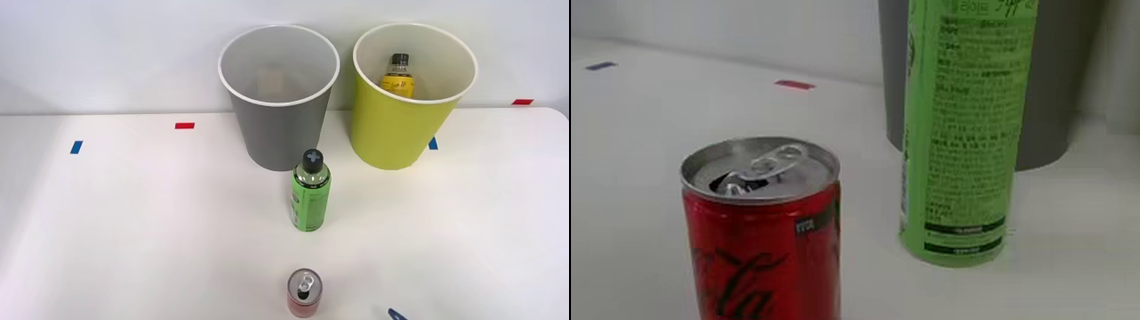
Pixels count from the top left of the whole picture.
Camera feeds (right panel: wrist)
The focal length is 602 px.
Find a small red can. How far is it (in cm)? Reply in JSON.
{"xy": [763, 307], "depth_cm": 19.5}
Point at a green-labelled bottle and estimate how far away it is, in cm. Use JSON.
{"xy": [966, 57], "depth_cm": 28.0}
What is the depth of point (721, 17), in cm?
71.7
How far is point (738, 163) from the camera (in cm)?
20.3
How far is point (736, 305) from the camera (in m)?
0.20
